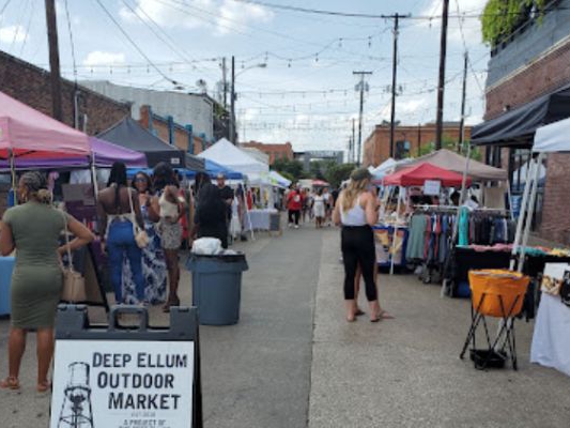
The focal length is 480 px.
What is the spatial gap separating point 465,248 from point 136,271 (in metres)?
4.82

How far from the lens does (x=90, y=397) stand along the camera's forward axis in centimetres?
226

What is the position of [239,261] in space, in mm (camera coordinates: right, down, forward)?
(-535, 553, 5545)

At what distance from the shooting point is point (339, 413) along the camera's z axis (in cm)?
353

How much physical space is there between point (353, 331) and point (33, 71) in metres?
13.8

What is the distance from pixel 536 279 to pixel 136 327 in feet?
18.9

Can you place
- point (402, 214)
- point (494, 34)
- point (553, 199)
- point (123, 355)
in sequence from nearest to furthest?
point (123, 355), point (402, 214), point (553, 199), point (494, 34)

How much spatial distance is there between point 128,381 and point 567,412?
129 inches

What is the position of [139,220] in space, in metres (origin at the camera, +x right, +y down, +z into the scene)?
(-1.80, 0.09, 5.91)

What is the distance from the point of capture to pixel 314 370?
434cm

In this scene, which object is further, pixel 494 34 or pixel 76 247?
pixel 494 34

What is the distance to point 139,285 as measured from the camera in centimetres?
611

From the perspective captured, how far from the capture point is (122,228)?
19.0 feet

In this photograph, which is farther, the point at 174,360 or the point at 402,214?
the point at 402,214

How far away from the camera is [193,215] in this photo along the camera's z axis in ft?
22.8

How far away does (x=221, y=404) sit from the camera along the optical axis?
366cm

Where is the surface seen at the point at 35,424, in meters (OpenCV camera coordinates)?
(-1.73, 1.46, 3.30)

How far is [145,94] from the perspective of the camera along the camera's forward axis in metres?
38.8

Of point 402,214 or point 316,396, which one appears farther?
point 402,214

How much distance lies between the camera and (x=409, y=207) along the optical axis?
1128cm

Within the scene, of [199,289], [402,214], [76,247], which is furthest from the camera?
[402,214]

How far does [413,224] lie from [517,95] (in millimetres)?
10945

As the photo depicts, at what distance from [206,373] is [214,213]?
9.96 ft
